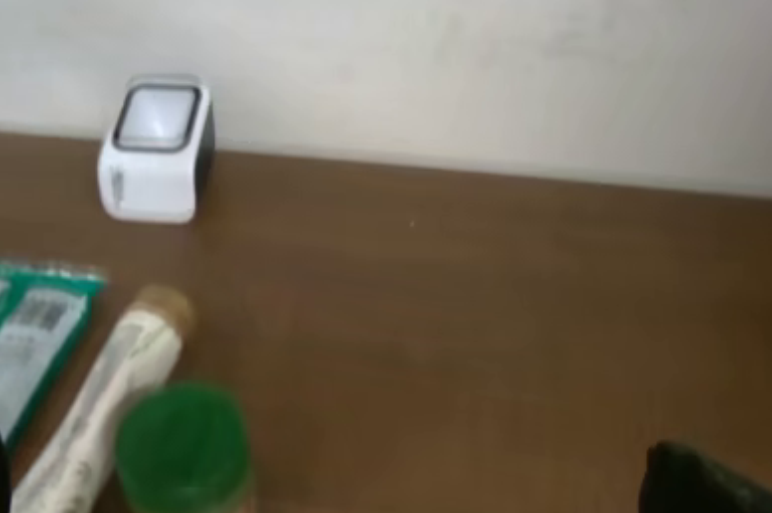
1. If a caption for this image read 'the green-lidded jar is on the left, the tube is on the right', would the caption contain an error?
Yes
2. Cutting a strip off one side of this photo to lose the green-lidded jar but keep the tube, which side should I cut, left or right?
Right
